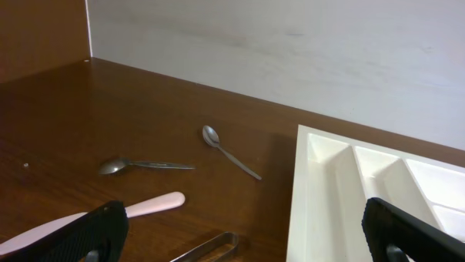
### Nudge the slim silver utensil at (118,162) a little rightward in the picture: are the steel spoon at (209,134) and the slim silver utensil at (118,162) then further apart or closer together? Answer in JSON.
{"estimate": "closer together"}

### In a selfie-style mirrored version of this photo, is the slim silver utensil at (118,162) on the right side? Answer in JSON.
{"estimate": "yes"}

